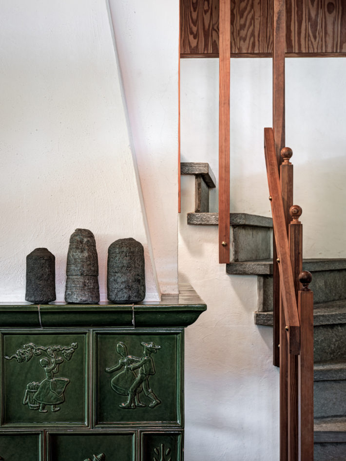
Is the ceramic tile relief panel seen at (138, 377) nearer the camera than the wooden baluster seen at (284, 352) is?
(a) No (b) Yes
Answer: b
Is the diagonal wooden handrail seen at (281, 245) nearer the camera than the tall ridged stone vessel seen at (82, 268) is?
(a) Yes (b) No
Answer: b
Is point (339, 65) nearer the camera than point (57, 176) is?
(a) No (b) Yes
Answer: a
